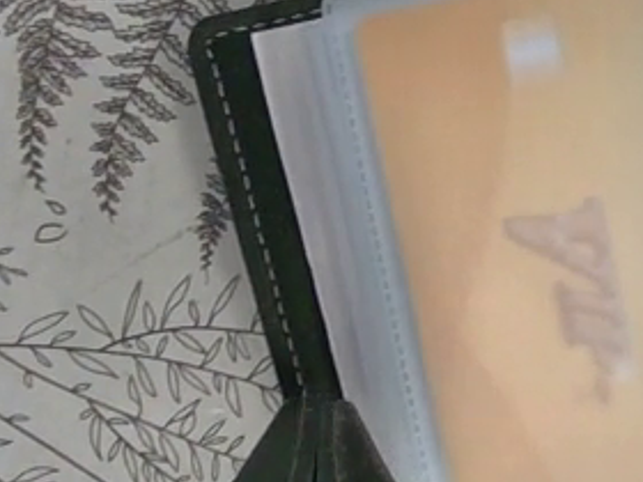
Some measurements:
**Question:** Distance from the surface at column 281, row 76 to the surface at column 474, row 35? Measure in centimeters. Number only.
**Answer:** 3.0

**Question:** Distance from the surface at column 223, row 134 to the surface at column 157, row 290? Measure in centimeters. Number only.
**Answer:** 2.9

**Question:** Distance from the surface at column 272, row 269 to the surface at column 148, row 207? Measure in centimeters. Number only.
**Answer:** 2.5

**Question:** Depth of the surface at column 474, row 35 from the viewer? Measure in centimeters. Number only.
**Answer:** 15.1

